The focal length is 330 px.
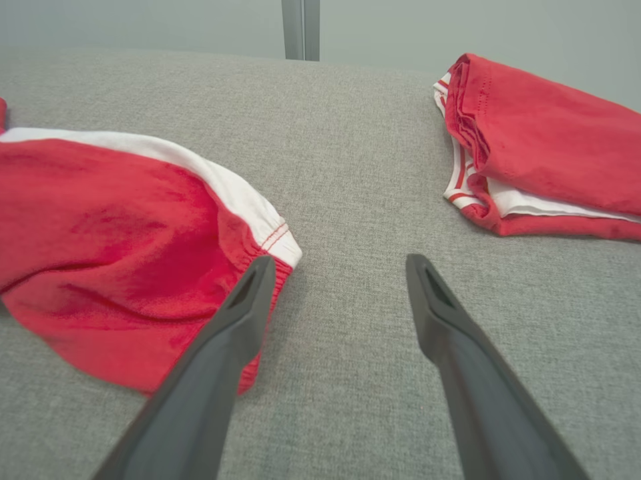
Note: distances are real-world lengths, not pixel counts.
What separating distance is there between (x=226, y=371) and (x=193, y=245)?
8.3 centimetres

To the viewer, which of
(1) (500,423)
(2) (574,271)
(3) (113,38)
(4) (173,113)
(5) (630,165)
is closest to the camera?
(1) (500,423)

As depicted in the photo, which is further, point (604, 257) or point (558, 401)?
point (604, 257)

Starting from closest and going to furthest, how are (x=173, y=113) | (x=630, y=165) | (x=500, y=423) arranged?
(x=500, y=423) → (x=630, y=165) → (x=173, y=113)

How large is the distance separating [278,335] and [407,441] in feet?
0.226

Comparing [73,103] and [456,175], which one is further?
[73,103]

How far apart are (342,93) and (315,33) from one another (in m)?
0.454

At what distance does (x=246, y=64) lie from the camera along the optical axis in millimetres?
364

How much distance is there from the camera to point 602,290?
170mm

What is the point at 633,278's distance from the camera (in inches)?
6.91

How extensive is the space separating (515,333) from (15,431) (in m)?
0.223

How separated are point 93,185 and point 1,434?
109mm

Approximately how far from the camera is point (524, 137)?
0.220 m

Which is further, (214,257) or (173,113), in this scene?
(173,113)

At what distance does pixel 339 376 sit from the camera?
0.142m

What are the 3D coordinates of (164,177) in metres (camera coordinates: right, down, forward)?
(-0.070, -0.028, 0.148)

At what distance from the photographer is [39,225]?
132mm

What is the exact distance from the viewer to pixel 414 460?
0.125 meters

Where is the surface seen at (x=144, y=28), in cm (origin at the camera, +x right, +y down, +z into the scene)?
(-37.9, -45.7, 69.8)

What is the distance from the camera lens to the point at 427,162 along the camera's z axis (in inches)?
9.23

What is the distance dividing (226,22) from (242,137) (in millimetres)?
575

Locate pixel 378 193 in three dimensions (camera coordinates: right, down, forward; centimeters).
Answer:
(3.7, -3.0, 21.0)

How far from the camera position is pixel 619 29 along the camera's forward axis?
0.558 m
